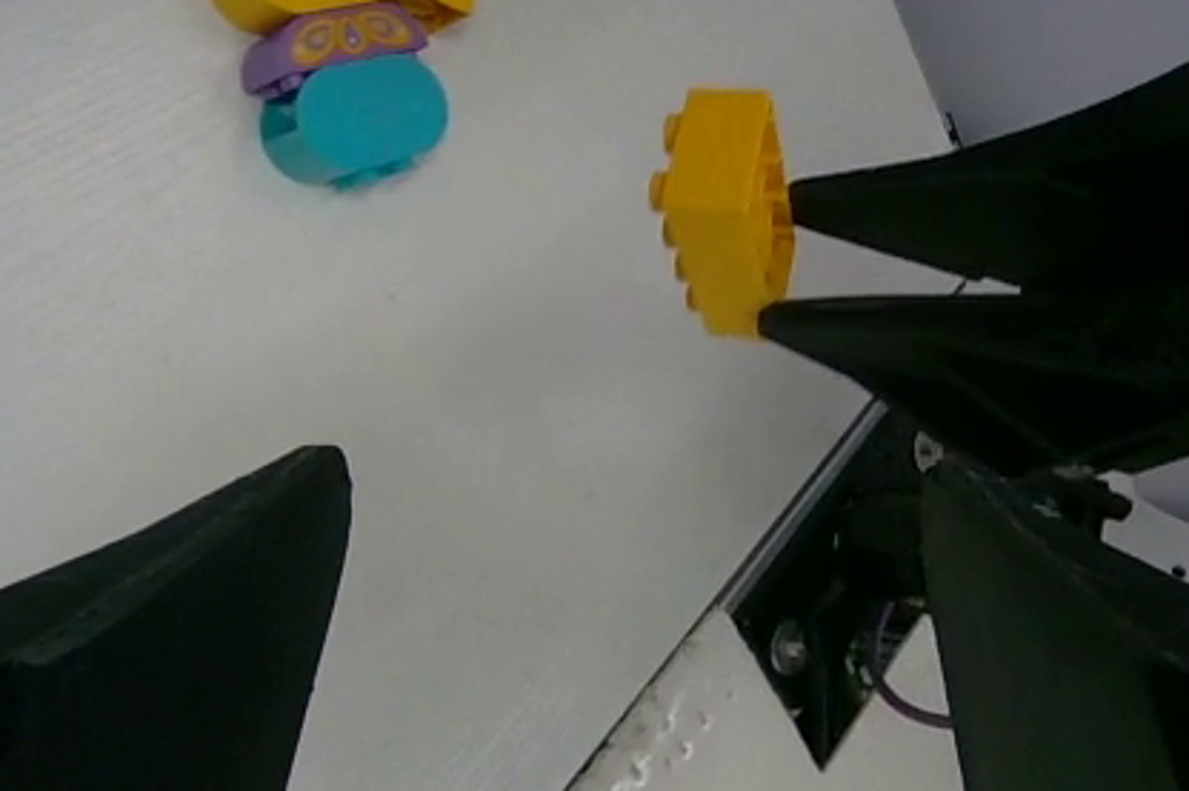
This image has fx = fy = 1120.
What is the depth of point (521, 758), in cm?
47.1
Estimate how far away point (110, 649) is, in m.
0.087
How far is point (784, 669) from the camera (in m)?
0.581
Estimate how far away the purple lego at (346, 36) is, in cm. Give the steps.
True size ≈ 6.3 cm
Edge pixels: (245, 70), (410, 16)
Size in pixels = √((410 − 245)² + (70 − 16)²) = 174 px
Depth = focal length × true size ÷ size in pixels = 1120 × 6.3 ÷ 174 = 40.6 cm
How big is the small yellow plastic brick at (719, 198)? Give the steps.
True size ≈ 6.2 cm
Edge pixels: (702, 89), (740, 334)
Size in pixels = √((740 − 702)² + (334 − 89)²) = 248 px
